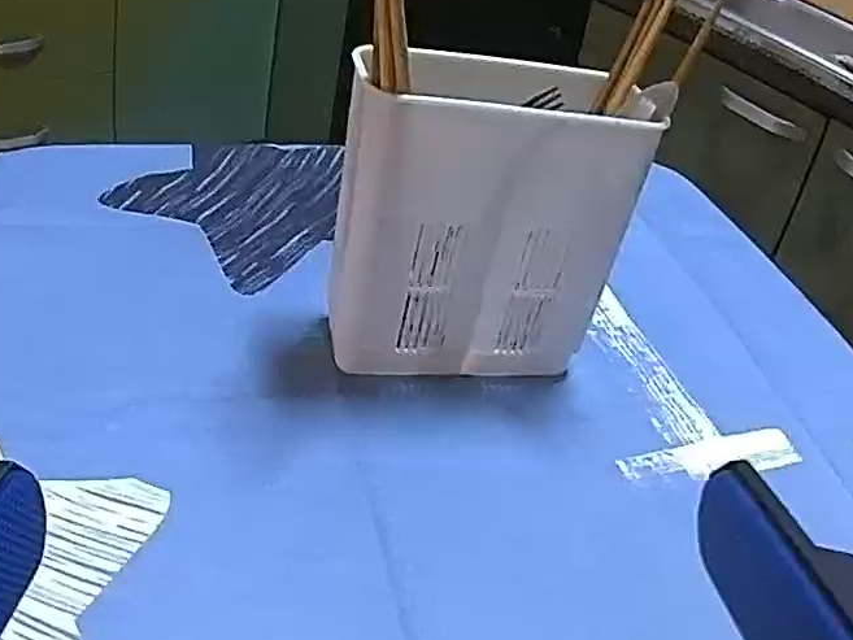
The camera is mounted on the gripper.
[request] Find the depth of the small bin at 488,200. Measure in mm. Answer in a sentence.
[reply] The z-distance from the camera to the small bin at 488,200 is 352 mm.
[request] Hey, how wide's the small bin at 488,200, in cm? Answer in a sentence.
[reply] For the small bin at 488,200, the width is 13.8 cm.
